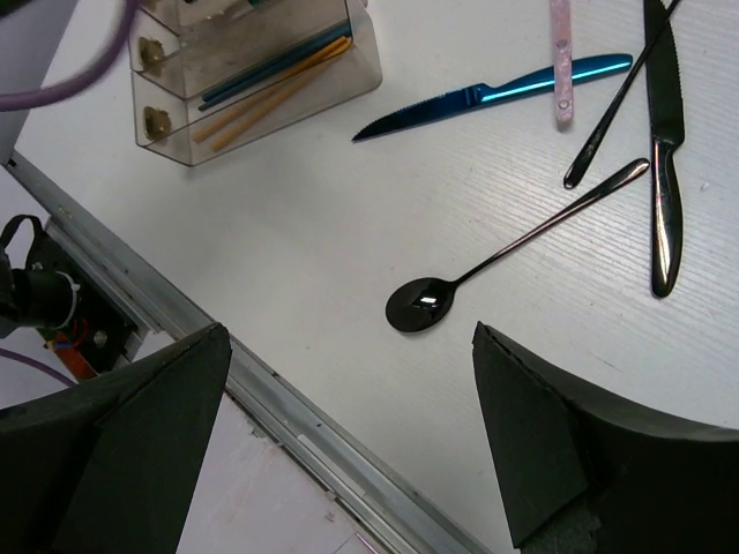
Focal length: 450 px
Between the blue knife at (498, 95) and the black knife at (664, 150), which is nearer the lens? The black knife is the nearer one.
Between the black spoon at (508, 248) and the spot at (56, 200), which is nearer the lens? The black spoon at (508, 248) is the nearer one.
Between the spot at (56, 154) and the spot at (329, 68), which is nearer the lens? The spot at (329, 68) is the nearer one.
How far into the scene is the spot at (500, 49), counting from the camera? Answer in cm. 35 cm from the camera.
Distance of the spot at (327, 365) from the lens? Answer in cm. The spot at (327, 365) sits about 39 cm away.
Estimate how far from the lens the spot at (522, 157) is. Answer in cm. Approximately 34 cm.
